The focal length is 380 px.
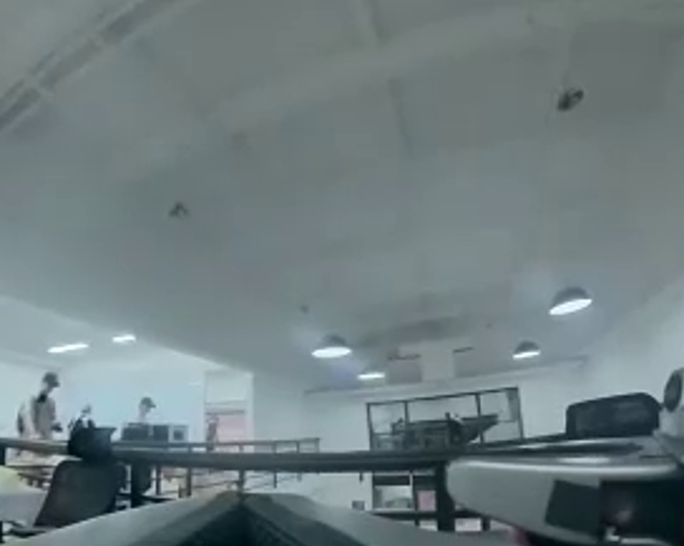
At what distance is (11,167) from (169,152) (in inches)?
55.14

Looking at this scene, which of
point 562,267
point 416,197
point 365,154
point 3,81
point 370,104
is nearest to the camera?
point 3,81

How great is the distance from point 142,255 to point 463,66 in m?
3.44

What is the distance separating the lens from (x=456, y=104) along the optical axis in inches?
125.89

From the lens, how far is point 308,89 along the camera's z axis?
287.3cm

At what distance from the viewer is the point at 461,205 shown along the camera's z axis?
14.506 feet

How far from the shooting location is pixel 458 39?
2.63m

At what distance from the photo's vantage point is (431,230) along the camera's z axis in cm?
476.5

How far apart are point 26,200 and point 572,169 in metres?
5.28

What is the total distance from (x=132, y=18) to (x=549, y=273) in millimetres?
5747

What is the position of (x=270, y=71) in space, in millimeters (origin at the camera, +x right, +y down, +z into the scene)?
(-475, -1515, 2663)

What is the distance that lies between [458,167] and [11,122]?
409.1 centimetres

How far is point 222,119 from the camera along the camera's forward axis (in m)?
2.97

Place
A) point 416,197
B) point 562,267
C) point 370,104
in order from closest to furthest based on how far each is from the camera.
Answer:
point 370,104
point 416,197
point 562,267

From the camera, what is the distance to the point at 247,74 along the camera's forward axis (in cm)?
263.4

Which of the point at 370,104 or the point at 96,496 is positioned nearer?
the point at 96,496

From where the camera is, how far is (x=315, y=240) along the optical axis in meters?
4.77

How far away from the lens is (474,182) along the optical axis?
4100mm

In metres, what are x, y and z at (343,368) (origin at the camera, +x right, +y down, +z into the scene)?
(0.050, 1.512, 5.981)

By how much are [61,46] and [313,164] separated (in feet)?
7.76

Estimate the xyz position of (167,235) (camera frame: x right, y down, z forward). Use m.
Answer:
(-1.937, -0.456, 3.953)

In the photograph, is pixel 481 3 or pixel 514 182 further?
pixel 514 182

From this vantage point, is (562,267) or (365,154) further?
(562,267)
